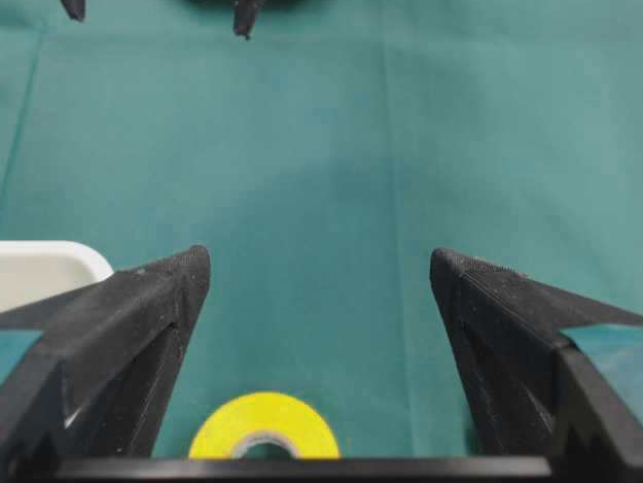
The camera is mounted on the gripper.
Measured in 3D, the distance from the spot at pixel (510, 71) to the yellow tape roll seen at (264, 425) is 30.7 cm.
The distance of the spot at pixel (546, 254) from the spot at pixel (184, 282) is about 31.2 cm.
Looking through the camera, the yellow tape roll seen at (264, 425) is about 33.3 cm away.
Comparing the spot at pixel (184, 282) and the spot at pixel (238, 392), the more distant object is the spot at pixel (238, 392).
The spot at pixel (347, 232) has a depth from the camera of 40.8 cm.
The scene depth at the spot at pixel (546, 254) is 40.8 cm.
The actual distance between the spot at pixel (74, 168) and the spot at pixel (238, 392) is close to 18.2 cm.
The spot at pixel (510, 71) is at a depth of 47.4 cm.
